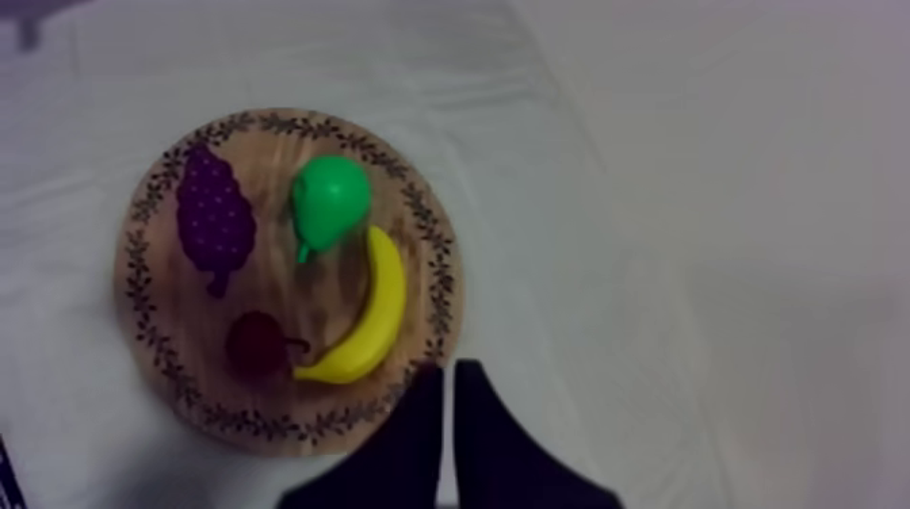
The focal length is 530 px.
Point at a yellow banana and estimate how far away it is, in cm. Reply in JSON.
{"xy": [370, 314], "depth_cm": 41.2}
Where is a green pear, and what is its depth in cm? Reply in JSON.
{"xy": [328, 198], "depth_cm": 40.6}
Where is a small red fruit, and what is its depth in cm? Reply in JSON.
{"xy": [256, 341], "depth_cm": 35.6}
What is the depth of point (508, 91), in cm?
58.8
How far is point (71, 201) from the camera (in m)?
0.350
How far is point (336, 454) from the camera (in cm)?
38.8
